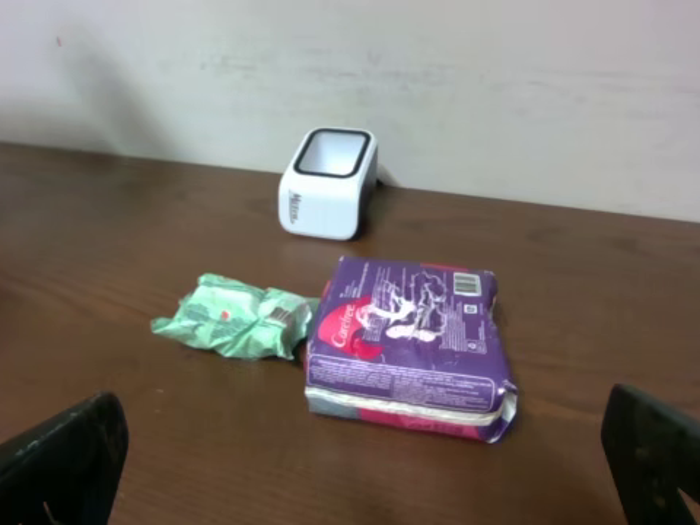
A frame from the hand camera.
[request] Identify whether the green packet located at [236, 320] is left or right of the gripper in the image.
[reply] left
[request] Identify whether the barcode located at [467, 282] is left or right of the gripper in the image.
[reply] right
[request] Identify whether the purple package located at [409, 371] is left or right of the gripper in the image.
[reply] right
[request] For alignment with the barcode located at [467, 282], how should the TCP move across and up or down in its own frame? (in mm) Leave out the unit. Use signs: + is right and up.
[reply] 77, -83
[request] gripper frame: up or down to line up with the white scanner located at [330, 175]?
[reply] down
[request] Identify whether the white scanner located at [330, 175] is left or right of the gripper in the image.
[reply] left
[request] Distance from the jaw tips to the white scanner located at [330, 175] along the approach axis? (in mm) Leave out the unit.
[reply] 407
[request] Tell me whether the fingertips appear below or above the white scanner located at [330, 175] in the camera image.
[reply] below
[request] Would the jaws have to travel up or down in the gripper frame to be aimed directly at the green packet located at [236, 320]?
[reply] down
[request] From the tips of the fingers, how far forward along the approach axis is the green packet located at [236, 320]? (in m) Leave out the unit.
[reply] 0.218
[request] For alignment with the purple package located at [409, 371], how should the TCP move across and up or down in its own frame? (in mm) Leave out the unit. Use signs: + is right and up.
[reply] 28, -97
